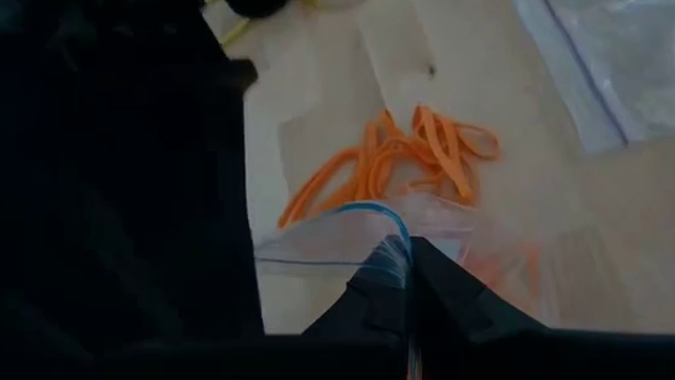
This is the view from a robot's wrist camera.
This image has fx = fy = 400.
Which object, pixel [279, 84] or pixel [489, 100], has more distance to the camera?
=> Pixel [279, 84]
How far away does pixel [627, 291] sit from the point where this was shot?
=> 0.184m
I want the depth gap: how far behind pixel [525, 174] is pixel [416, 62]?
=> 0.057m
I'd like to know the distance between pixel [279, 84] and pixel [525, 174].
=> 0.205m
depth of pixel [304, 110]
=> 0.310m
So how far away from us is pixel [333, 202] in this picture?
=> 0.271m
